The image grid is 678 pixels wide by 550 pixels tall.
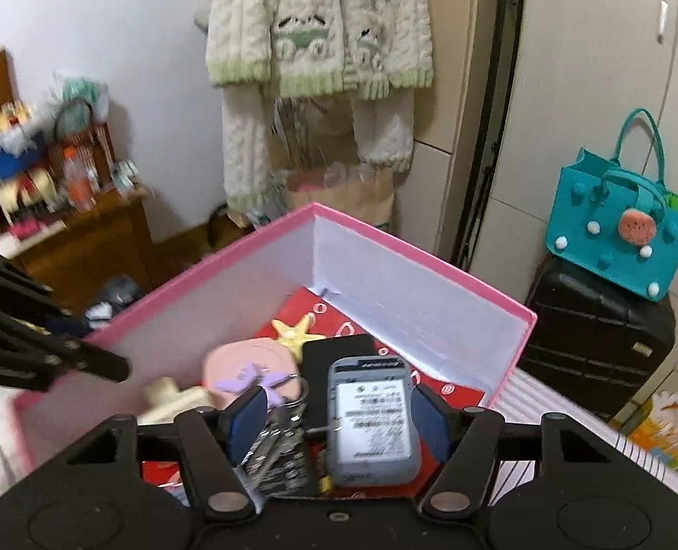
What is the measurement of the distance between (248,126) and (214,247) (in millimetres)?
894

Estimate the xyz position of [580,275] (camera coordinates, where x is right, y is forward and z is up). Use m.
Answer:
(0.503, 0.673, 0.010)

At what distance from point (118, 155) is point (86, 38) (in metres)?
0.465

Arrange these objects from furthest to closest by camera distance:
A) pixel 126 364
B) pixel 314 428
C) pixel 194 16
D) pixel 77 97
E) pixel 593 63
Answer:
pixel 194 16
pixel 77 97
pixel 593 63
pixel 314 428
pixel 126 364

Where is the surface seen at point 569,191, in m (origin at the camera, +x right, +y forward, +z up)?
(0.447, 0.622, 0.173)

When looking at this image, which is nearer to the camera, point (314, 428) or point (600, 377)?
point (314, 428)

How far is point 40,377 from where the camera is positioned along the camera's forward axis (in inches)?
5.47

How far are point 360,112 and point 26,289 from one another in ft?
3.449

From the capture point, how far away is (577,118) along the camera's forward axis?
67.8cm

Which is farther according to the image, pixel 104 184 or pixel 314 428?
pixel 104 184

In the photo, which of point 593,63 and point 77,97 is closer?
point 593,63

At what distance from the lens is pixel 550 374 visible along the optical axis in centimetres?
77.2

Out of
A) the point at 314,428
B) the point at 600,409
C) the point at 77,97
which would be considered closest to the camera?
the point at 314,428

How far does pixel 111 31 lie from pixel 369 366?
1335mm

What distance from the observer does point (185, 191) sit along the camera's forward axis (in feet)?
4.724

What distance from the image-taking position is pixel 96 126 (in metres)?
0.954

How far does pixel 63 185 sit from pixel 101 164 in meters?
0.135

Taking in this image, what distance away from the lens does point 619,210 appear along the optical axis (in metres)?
0.567

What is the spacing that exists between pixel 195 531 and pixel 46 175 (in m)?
1.206

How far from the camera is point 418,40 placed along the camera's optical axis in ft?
2.679

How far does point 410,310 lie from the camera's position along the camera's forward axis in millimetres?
309

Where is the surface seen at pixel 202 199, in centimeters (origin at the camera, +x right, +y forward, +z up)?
(-57.9, 151.7, 33.4)

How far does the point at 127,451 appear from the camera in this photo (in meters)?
0.065
